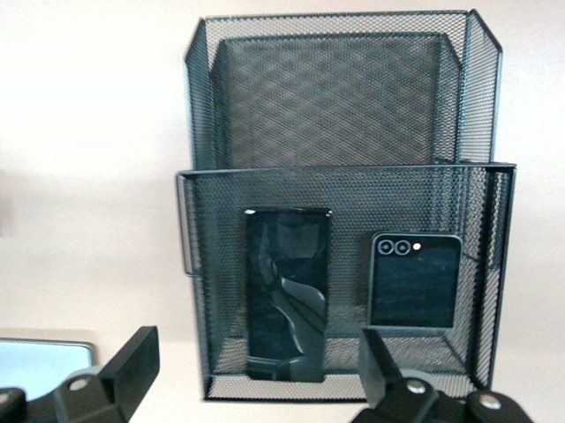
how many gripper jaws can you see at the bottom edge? There are two gripper jaws in view.
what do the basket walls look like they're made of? black metal mesh
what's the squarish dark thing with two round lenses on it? a phone
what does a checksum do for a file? It lets you check whether the file's data was changed or corrupted.
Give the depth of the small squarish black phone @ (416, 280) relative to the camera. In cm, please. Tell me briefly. The depth is 27.9 cm.
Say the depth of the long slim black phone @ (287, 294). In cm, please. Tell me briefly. That's 28.7 cm.
